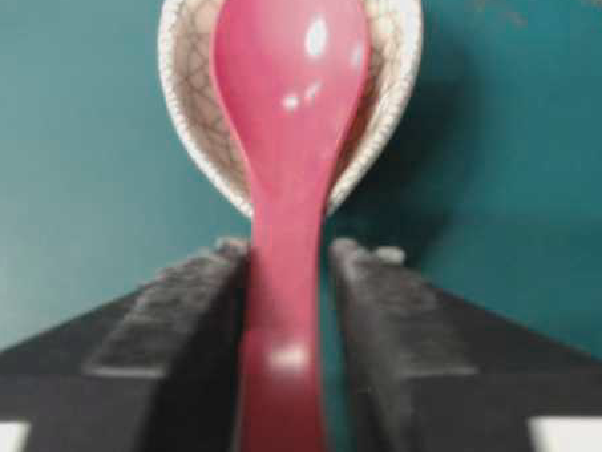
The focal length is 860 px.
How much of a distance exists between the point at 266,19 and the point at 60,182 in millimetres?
68

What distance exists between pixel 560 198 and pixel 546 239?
0.012 meters

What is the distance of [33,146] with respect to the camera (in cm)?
23.0

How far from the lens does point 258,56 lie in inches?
8.14

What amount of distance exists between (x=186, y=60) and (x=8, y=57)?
0.216 feet

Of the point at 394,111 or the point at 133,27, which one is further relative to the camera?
the point at 133,27

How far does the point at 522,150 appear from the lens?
8.45 inches

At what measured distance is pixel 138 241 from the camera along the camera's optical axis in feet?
0.702

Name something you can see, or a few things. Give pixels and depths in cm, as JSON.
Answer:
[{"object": "spoon", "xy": [287, 79], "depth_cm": 20.3}]

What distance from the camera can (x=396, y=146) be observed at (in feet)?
0.719

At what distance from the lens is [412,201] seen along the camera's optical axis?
0.211 metres

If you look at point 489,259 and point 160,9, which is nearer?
point 489,259

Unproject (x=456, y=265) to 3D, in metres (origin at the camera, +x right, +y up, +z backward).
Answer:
(0.036, -0.009, -0.202)

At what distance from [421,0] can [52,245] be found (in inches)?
4.69

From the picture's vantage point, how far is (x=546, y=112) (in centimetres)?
21.9

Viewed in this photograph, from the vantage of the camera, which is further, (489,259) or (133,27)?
(133,27)

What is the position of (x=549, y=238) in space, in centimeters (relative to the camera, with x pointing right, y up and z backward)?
(5.9, -0.3, -20.3)

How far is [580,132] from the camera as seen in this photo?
0.707 ft
